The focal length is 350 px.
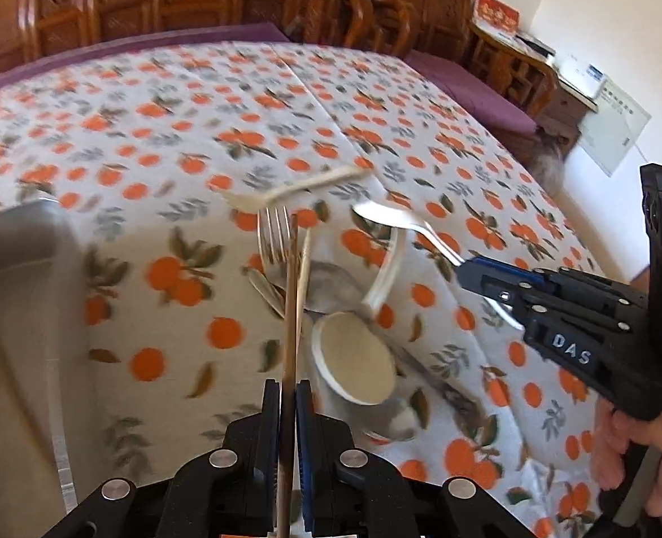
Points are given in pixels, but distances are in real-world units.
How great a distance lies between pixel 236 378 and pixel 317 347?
1.96 inches

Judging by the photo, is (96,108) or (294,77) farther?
(294,77)

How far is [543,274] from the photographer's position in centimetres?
19.3

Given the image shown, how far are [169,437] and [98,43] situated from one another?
1272mm

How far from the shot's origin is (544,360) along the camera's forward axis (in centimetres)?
24.5

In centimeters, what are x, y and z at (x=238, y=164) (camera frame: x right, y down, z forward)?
(-8.0, -9.5, 29.3)

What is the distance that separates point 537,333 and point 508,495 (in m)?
0.119

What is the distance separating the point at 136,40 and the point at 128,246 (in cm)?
102.2

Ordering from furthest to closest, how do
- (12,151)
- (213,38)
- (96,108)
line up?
1. (213,38)
2. (96,108)
3. (12,151)

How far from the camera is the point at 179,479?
63mm

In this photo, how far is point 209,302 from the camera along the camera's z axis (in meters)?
0.204

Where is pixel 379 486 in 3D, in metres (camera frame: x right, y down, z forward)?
(0.012, 0.048, 0.067)

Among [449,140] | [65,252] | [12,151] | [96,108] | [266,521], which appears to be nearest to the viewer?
[266,521]

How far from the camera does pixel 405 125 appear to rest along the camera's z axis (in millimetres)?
427

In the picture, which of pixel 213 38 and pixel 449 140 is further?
pixel 213 38

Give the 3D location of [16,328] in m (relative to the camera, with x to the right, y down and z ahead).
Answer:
(-0.200, 0.033, 0.151)

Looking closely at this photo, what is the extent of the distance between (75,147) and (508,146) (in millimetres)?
1205

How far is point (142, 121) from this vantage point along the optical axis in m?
0.314

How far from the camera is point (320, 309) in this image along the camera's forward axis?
21.6 cm

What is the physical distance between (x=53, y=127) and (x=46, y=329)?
286 millimetres

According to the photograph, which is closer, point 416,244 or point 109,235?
point 109,235

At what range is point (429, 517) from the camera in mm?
63

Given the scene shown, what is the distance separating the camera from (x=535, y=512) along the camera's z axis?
164 millimetres
